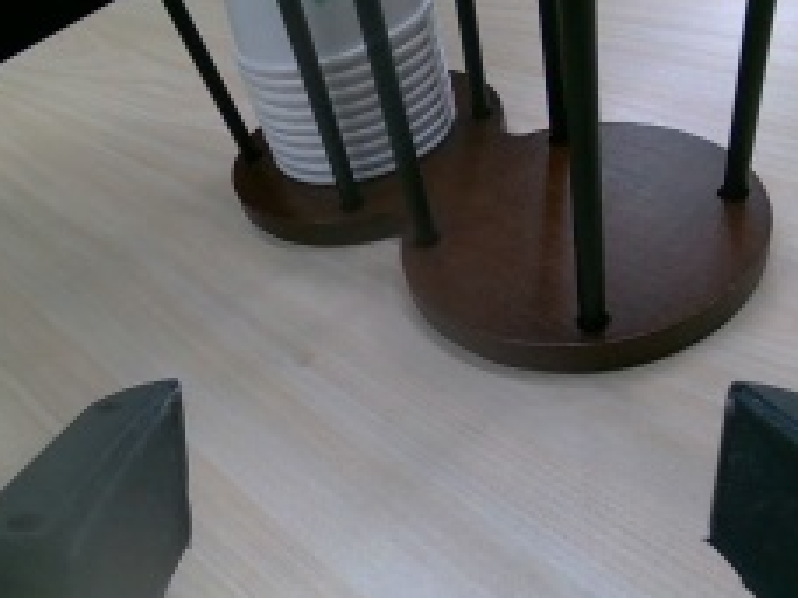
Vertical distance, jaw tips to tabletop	2.7 in
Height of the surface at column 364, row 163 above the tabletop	0.8 in
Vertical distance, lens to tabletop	6.1 in
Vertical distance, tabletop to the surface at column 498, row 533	0.0 in
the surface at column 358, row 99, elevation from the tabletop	1.7 in
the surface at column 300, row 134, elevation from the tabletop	1.3 in
